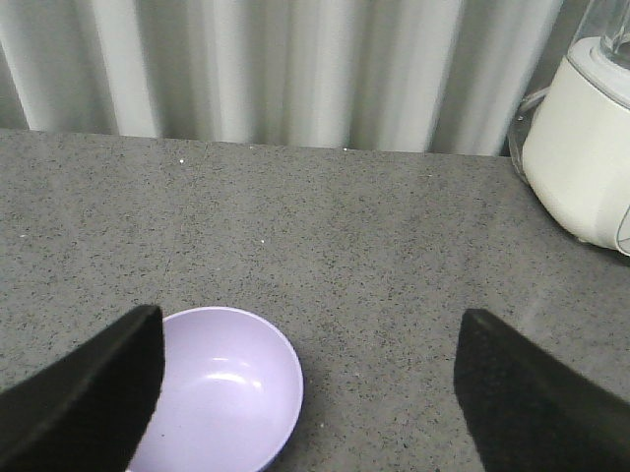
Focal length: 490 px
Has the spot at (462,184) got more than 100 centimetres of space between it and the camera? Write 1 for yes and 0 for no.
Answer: 0
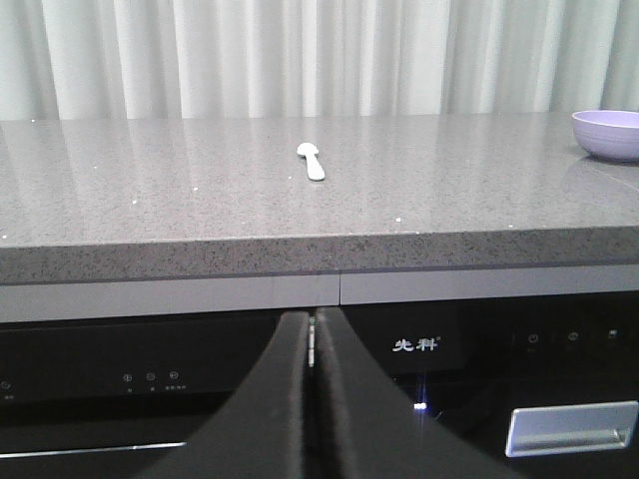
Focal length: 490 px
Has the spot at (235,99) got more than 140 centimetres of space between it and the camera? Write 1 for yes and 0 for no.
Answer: 0
